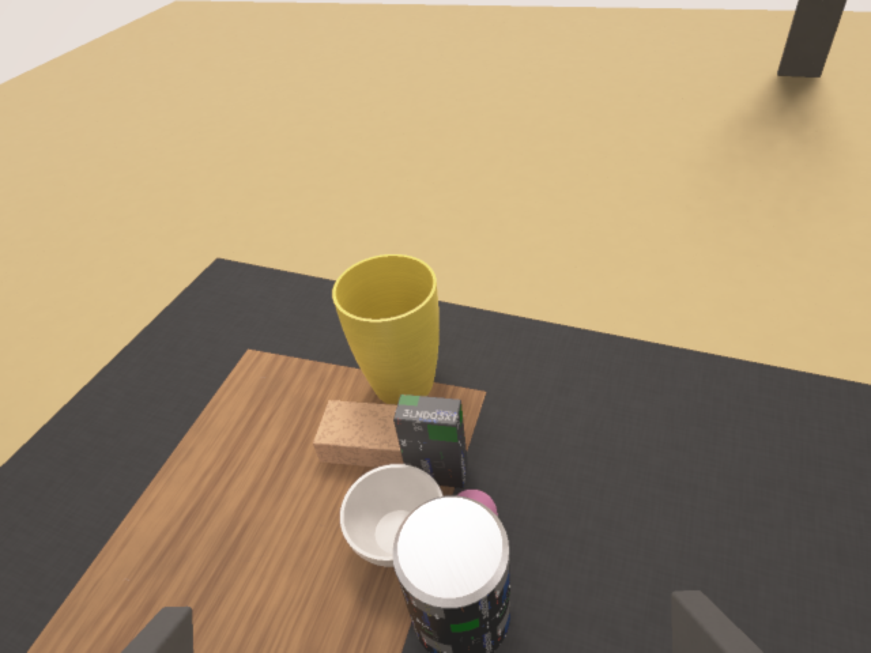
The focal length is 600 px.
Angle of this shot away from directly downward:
47 degrees
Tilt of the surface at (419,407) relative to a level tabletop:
0 degrees
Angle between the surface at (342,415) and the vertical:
90 degrees
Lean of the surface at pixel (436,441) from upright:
0 degrees
